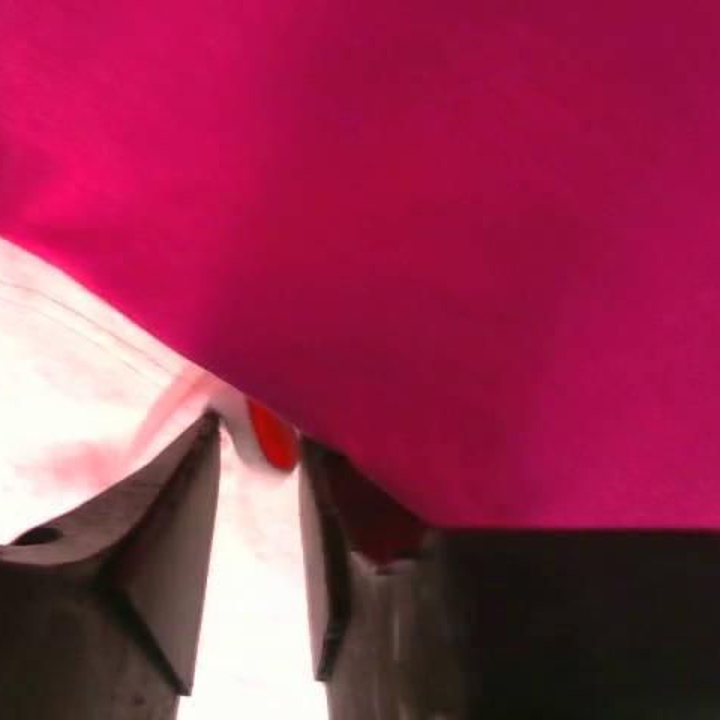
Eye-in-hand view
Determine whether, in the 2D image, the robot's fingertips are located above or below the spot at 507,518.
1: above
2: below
1
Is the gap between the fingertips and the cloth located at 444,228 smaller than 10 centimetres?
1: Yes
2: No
1
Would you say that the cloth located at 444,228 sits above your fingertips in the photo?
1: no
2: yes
2
